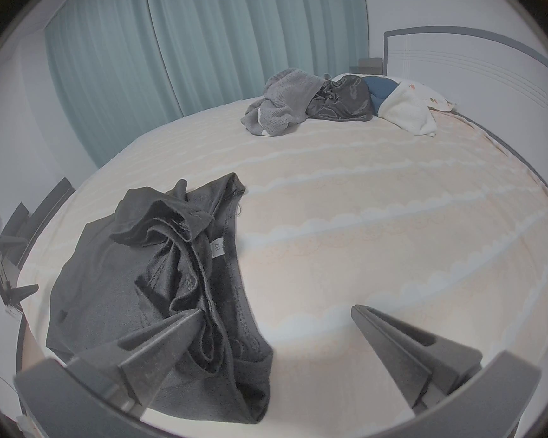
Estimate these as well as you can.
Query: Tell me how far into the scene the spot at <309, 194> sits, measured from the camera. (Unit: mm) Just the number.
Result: 172
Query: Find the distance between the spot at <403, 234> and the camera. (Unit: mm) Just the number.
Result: 120
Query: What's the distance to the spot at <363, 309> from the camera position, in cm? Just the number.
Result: 7.8
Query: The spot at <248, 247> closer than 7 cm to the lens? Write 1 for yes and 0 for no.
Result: 0
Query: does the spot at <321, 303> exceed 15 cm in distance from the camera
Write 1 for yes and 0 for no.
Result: 0
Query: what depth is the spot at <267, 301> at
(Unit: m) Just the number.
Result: 0.104
